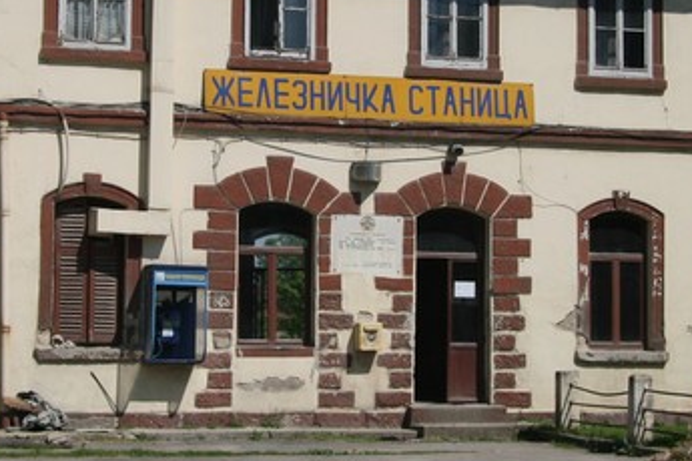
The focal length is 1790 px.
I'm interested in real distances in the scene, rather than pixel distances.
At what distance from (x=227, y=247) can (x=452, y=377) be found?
372 cm

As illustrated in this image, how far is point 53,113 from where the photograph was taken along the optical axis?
2236 centimetres

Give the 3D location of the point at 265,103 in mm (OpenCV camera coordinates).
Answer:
(-1041, -1651, 23205)

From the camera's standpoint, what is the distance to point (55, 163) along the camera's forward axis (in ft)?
73.6

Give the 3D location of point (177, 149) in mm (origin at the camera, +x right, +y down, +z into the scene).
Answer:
(-2158, -1039, 22910)

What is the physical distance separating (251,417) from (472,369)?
3293 millimetres

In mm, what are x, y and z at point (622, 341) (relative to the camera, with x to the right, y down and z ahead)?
(3824, 1532, 25055)

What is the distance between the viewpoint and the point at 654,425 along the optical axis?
23011mm

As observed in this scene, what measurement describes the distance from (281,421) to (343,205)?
2936 mm

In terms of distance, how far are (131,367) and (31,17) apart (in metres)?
4.60

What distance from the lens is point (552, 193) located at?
2449 centimetres

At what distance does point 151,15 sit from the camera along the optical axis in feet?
74.4

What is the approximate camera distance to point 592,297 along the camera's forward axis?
2491 centimetres

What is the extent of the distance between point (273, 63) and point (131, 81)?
6.21 ft

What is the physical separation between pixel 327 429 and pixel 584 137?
209 inches

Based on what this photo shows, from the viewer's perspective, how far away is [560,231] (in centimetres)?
2454

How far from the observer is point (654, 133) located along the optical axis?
977 inches

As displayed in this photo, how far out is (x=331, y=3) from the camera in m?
23.5
